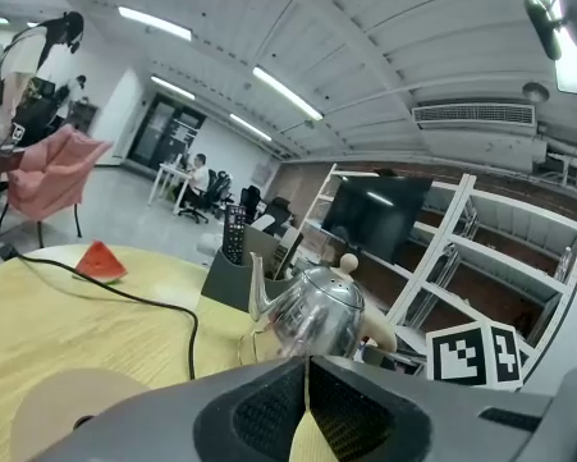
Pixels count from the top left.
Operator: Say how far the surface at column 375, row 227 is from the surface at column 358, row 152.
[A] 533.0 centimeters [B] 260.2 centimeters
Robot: B
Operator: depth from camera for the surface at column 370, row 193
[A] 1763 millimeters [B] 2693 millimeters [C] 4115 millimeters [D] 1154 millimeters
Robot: A
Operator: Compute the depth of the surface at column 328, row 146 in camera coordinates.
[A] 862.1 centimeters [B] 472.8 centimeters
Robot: B
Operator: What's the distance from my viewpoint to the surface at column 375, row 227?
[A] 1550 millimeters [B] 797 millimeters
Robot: A
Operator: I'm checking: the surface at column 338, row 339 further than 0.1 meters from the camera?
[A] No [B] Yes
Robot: B
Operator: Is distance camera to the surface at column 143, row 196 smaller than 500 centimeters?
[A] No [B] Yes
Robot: B
